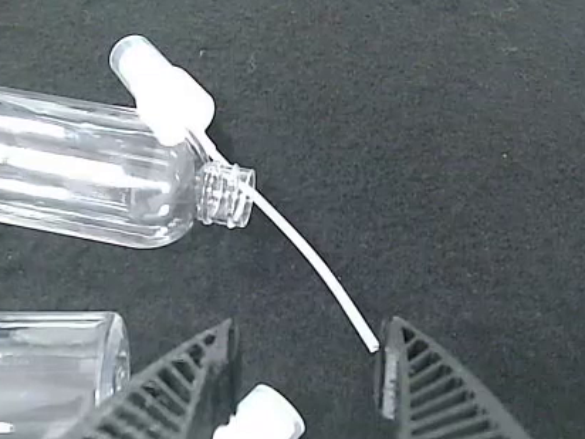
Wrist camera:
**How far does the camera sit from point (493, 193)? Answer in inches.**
About 8.6in.

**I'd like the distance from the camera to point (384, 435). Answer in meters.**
Somewhere near 0.176m.

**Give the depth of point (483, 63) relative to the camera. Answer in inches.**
9.9in or so.

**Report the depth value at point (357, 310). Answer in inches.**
About 7.6in from the camera.

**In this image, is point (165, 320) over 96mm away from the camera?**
Yes

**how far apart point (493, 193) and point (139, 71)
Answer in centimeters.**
They're about 13.0cm apart.

